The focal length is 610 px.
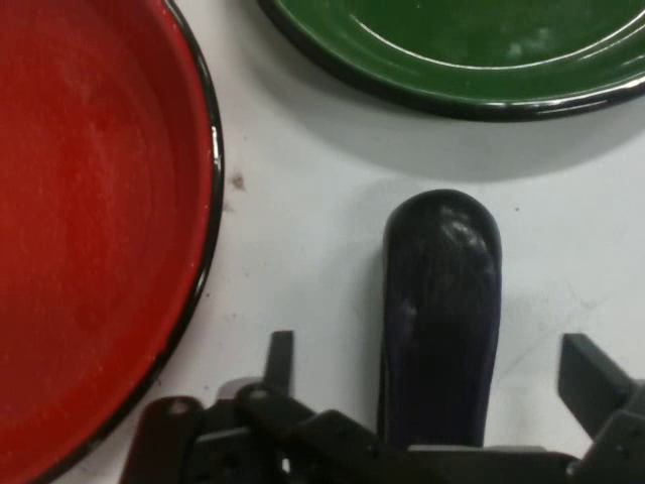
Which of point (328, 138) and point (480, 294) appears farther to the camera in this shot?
point (328, 138)

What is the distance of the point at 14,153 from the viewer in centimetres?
25.9

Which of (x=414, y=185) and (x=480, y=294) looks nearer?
(x=480, y=294)

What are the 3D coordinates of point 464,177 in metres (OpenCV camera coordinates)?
(0.056, -0.025, 0.242)

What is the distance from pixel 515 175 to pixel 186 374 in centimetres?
15.0

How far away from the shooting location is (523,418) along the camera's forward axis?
22.4 cm

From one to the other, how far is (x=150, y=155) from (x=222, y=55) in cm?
5.3

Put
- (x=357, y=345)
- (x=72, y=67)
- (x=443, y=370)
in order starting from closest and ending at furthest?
(x=443, y=370) → (x=357, y=345) → (x=72, y=67)

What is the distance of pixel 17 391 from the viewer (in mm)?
238

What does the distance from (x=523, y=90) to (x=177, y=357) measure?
16.4 centimetres

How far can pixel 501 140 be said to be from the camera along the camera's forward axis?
24.4cm

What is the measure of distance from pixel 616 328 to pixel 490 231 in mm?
70

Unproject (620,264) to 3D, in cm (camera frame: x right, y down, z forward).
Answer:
(11.2, 0.9, 23.1)

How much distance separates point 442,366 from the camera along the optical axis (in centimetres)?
19.1

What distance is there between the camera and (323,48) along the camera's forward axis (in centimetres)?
21.6

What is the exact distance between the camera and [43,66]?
264 millimetres

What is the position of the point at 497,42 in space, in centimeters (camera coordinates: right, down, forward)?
(6.9, -7.9, 24.5)

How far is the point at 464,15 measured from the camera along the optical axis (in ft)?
0.816

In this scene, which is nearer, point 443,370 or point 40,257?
point 443,370

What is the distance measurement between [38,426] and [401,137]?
17.9cm

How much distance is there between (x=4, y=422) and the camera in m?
0.235

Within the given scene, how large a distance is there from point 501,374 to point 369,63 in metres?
0.125

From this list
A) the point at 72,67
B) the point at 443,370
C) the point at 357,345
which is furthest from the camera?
the point at 72,67
